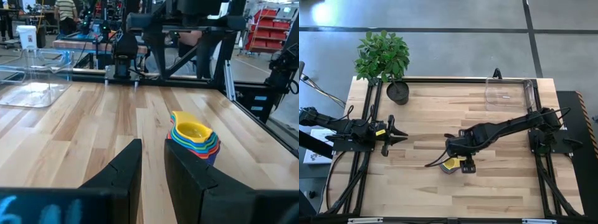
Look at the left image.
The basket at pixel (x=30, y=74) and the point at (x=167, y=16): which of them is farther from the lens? The basket at pixel (x=30, y=74), I'd say.
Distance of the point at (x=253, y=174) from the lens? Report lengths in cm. Estimated at 35.8 cm.
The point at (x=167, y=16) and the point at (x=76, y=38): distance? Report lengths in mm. Looks like 1726 mm.
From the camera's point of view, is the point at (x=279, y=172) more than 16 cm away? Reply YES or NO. YES
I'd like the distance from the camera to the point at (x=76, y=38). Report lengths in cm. I'd say 180.6 cm.
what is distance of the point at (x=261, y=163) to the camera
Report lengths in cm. 38.9 cm from the camera.
